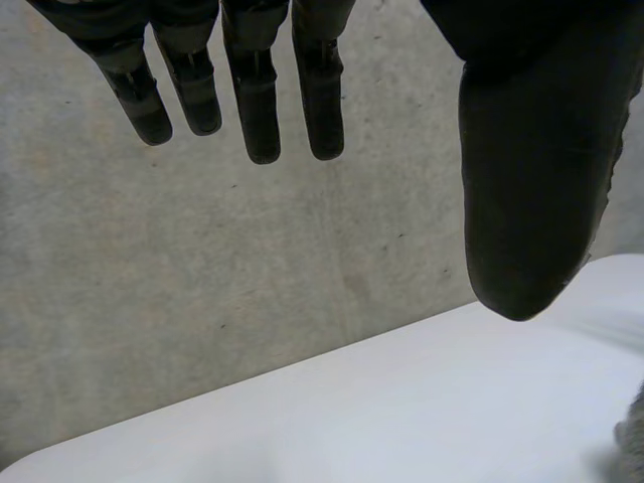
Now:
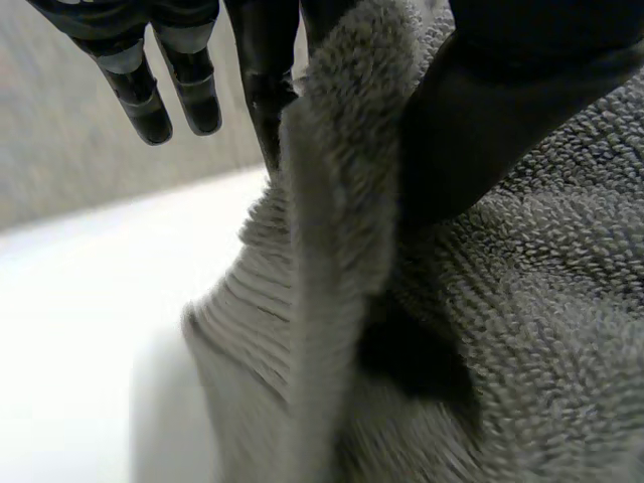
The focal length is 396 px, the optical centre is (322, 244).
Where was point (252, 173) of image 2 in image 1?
[360, 347]
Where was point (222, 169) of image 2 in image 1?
[332, 343]
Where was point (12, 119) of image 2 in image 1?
[164, 314]
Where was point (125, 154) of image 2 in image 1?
[248, 336]
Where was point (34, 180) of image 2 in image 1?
[173, 364]
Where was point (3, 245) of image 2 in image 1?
[146, 431]
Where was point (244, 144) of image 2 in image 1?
[351, 318]
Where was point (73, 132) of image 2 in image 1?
[209, 321]
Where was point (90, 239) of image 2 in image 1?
[223, 433]
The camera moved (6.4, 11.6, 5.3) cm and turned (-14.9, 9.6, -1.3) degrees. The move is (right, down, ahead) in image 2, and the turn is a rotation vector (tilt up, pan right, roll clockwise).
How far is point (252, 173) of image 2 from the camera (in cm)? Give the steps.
In image 1: (360, 347)
Lens distortion: small
With the camera's turn undone = (360, 347) rotated by (14.9, -9.6, 1.3) degrees = (292, 242)
Parallax in y = 242 - 173 = 69 px
Pixels from centre = 242 - 244 = -2 px
Depth = (focal length × move down - pixels from centre × move ahead) / parallax = (396 × 11.6 - (-2) × 5.3) / 69 = (4593.6 - (-10.6)) / 69 = 4604.2 / 69 = 66.7 cm
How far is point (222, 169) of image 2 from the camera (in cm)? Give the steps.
In image 1: (332, 343)
Lens distortion: small
With the camera's turn undone = (332, 343) rotated by (14.9, -9.6, 1.3) degrees = (265, 238)
Parallax in y = 238 - 169 = 69 px
Pixels from centre = 238 - 244 = -6 px
Depth = (focal length × move down - pixels from centre × move ahead) / parallax = (396 × 11.6 - (-6) × 5.3) / 69 = (4593.6 - (-31.8)) / 69 = 4625.4 / 69 = 67.0 cm
